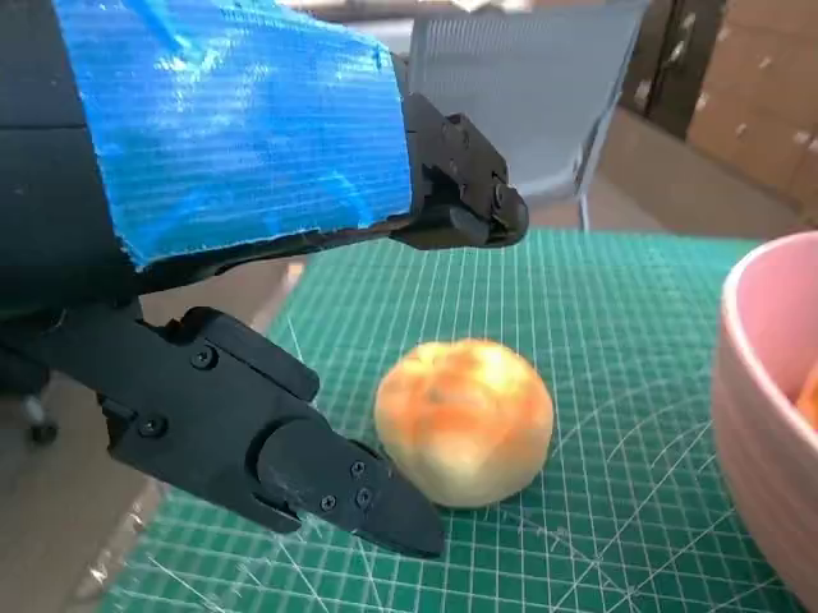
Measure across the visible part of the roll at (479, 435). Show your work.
Actual size ≈ 7.3 cm
Edges: (412, 350), (522, 488)
Apparent size = √((522 - 412)² + (488 - 350)²) = 176 px
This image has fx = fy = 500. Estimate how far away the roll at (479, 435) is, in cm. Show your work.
Depth = focal length · actual size / apparent size = 500 · 7.3 / 176 = 20.7 cm
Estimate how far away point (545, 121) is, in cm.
92.3
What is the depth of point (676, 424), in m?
0.244
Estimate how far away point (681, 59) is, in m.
2.445
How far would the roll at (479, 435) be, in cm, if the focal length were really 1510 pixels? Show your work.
Depth = focal length · actual size / apparent size = 1510 · 7.3 / 176 = 62.6 cm
